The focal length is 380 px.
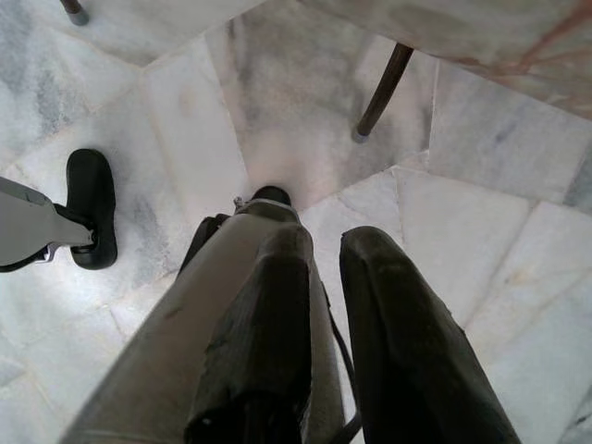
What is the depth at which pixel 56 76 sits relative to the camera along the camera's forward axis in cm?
60.0

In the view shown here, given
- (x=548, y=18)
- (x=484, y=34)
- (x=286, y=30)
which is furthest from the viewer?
(x=286, y=30)

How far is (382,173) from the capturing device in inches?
25.02

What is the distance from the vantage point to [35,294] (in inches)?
26.17

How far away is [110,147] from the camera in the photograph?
0.62 m

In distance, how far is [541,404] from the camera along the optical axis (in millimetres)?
729

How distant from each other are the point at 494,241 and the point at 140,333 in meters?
0.68

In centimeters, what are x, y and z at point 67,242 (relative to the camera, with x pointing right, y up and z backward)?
(-33.4, -4.2, -54.5)

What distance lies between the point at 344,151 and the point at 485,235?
0.966 feet

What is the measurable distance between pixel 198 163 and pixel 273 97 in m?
0.17

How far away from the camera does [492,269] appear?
0.67 m

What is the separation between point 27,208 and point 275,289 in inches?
18.56

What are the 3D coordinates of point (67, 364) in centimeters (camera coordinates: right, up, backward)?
(-42.6, -28.1, -69.3)

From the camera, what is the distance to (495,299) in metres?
0.69

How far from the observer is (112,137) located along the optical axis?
61.7 cm

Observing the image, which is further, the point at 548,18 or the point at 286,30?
the point at 286,30

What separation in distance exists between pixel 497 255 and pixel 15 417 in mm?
956

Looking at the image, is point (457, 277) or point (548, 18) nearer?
point (548, 18)

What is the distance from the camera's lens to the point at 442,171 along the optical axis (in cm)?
63.8

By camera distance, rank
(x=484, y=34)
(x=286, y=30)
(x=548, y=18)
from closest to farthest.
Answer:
(x=548, y=18) → (x=484, y=34) → (x=286, y=30)

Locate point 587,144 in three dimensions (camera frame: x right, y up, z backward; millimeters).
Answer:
(499, 119, -635)

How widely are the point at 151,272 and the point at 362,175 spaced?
16.00 inches

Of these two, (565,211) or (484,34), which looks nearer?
(484,34)
